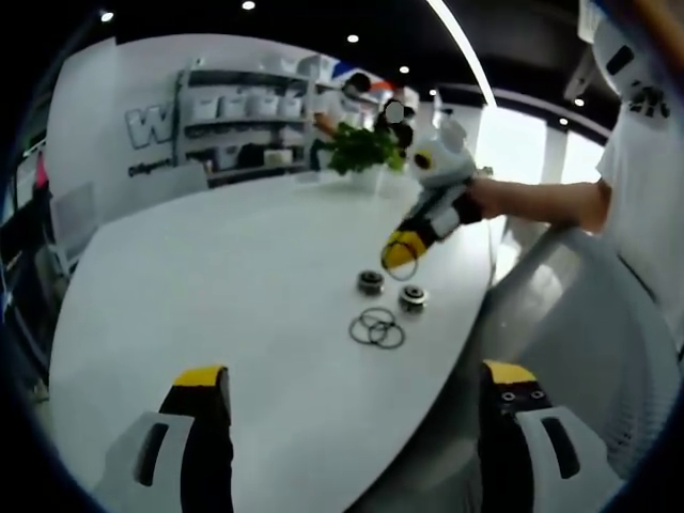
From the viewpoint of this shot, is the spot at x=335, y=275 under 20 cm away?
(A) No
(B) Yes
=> (A)
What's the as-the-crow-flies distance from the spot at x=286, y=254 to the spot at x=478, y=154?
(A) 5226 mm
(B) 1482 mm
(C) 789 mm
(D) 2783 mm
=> (A)
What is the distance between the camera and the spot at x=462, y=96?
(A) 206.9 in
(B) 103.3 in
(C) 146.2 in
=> (C)
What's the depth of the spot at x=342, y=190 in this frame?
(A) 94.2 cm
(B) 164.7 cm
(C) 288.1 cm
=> (A)
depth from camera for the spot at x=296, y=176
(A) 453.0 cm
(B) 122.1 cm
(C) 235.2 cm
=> (B)
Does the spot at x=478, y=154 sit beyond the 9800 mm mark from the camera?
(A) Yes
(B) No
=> (B)
